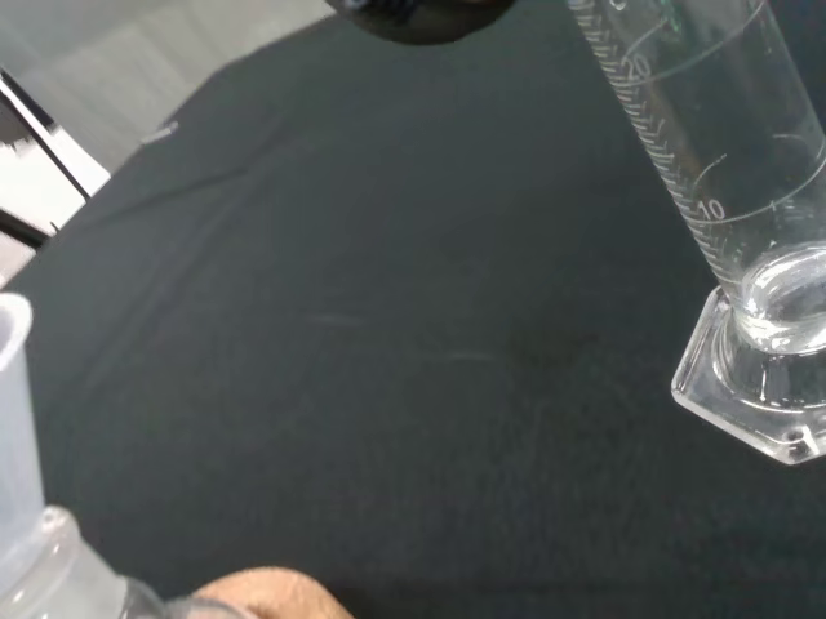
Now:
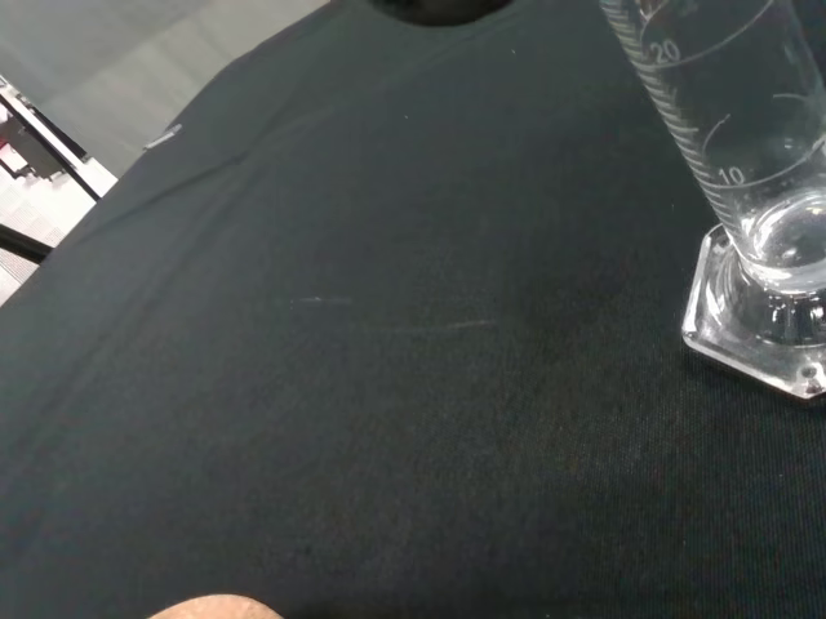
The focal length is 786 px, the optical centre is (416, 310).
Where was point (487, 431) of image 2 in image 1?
[483, 449]
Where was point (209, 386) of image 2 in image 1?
[226, 389]
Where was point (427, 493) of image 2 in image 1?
[432, 497]
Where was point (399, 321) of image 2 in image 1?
[405, 347]
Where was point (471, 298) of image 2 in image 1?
[470, 334]
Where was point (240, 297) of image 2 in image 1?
[251, 309]
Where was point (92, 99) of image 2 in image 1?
[67, 78]
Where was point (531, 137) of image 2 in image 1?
[524, 192]
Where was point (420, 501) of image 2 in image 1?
[426, 503]
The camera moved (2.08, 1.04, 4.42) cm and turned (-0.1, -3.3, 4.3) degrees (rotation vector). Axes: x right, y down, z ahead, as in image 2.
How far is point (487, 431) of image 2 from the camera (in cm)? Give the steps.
In image 1: (483, 449)
Lens distortion: small
With the camera's turn undone = (483, 449) rotated by (0.1, 3.3, -4.3) degrees = (539, 441)
Parallax in x = 539 − 487 = 52 px
Pixels from centre = 539 − 416 = 123 px
Depth = (focal length × move right − pixels from centre × move ahead) / parallax = (786 × 2.08 − 123 × 4.42) / 52 = (1634.88 − 543.66) / 52 = 1091.22 / 52 = 21.0 cm
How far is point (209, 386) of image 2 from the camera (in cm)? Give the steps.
In image 1: (226, 389)
Lens distortion: small
With the camera's turn undone = (226, 389) rotated by (0.1, 3.3, -4.3) degrees = (280, 399)
Parallax in x = 280 − 209 = 71 px
Pixels from centre = 280 − 416 = -136 px
Depth = (focal length × move right − pixels from centre × move ahead) / parallax = (786 × 2.08 − (-136) × 4.42) / 71 = (1634.88 − (-601.12)) / 71 = 2236 / 71 = 31.5 cm
